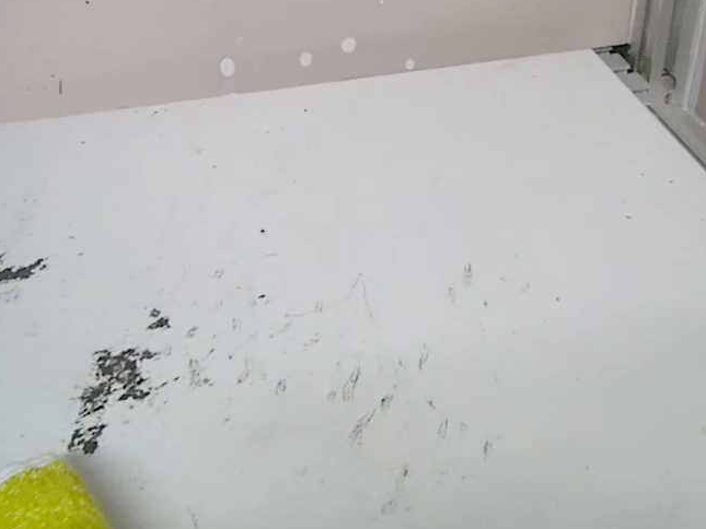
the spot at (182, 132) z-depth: 43 centimeters
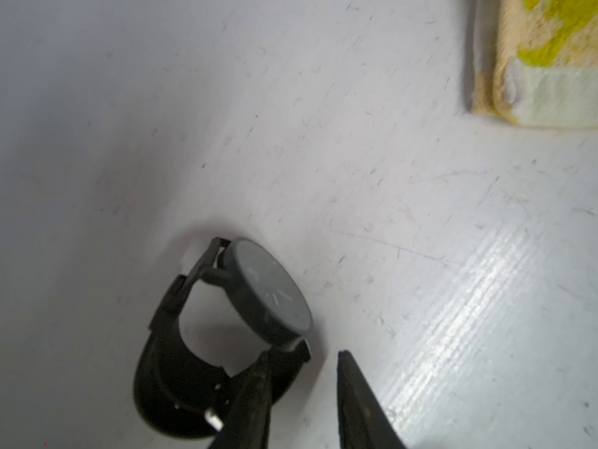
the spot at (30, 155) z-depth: 12 centimeters
